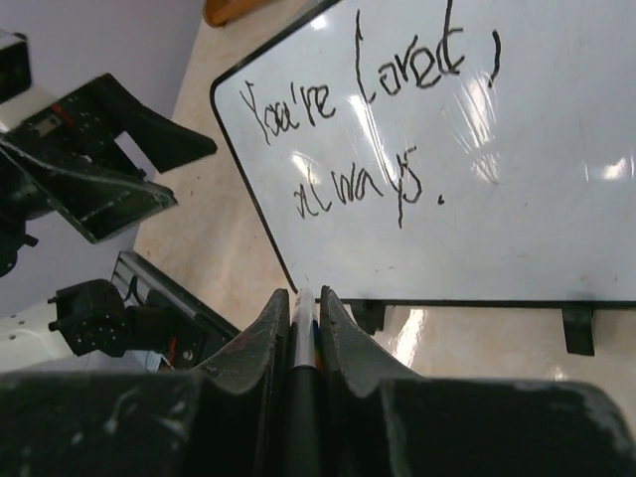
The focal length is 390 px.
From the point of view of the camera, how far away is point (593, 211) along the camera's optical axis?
0.628ft

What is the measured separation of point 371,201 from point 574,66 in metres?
0.136

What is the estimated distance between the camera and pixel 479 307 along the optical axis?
0.278 metres

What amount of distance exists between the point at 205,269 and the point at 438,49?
0.442 metres

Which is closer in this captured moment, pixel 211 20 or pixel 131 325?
pixel 131 325

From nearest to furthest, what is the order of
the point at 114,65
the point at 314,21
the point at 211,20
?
1. the point at 314,21
2. the point at 211,20
3. the point at 114,65

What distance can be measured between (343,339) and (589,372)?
21.1 centimetres

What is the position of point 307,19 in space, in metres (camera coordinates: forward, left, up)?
(0.240, 0.006, 0.138)

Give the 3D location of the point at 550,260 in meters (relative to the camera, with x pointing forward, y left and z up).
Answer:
(0.215, -0.129, -0.011)

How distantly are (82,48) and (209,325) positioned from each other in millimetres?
554

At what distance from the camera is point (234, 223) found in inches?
20.74

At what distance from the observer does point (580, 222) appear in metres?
0.197

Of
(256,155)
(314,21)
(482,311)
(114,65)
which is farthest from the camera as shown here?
(114,65)

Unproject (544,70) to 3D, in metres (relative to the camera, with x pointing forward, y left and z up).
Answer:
(0.178, -0.105, 0.080)

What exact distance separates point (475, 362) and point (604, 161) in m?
0.155

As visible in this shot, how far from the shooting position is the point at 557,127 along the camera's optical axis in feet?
0.607

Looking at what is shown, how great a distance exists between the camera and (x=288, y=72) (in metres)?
0.266

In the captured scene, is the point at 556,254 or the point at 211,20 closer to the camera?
the point at 556,254

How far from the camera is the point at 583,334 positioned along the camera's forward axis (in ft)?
0.691

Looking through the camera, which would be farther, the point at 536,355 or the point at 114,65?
the point at 114,65

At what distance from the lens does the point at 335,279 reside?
332 millimetres

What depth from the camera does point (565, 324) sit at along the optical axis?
21.6cm

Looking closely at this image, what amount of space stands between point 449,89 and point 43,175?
0.935 ft
